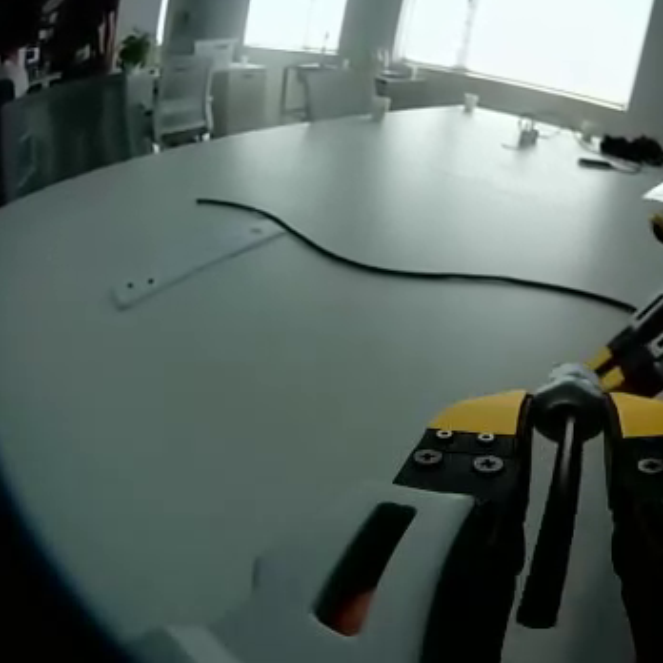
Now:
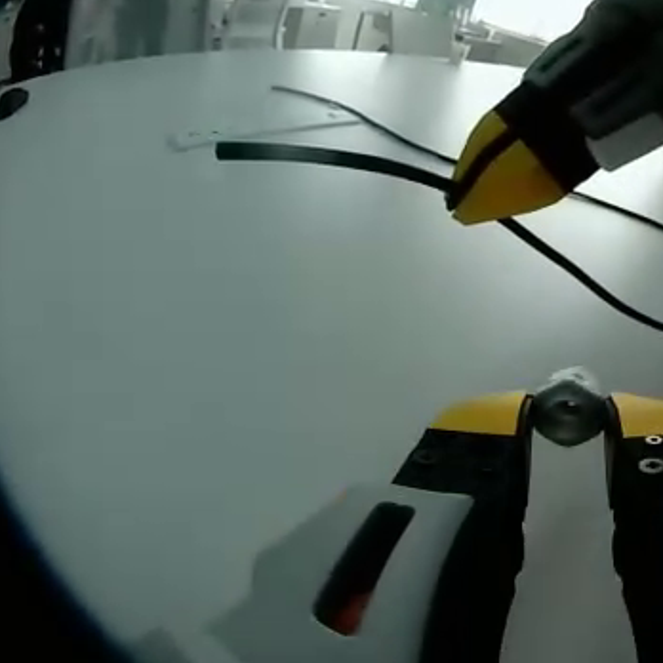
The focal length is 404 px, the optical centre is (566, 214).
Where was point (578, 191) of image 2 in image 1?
[508, 267]
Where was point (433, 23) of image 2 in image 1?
[351, 78]
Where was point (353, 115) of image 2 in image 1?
[278, 225]
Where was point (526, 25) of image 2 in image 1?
[448, 56]
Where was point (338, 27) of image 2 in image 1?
[264, 85]
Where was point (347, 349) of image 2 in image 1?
[322, 511]
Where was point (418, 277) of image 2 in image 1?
[364, 422]
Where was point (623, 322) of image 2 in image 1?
hidden
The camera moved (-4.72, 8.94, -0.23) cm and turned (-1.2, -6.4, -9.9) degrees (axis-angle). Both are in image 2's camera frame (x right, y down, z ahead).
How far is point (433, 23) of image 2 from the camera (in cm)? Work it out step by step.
In image 1: (351, 78)
Lens distortion: too large to triangulate
Depth ~ 148.6 cm
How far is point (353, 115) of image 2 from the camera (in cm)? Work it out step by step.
In image 1: (278, 225)
Lens distortion: too large to triangulate
Depth ~ 55.8 cm
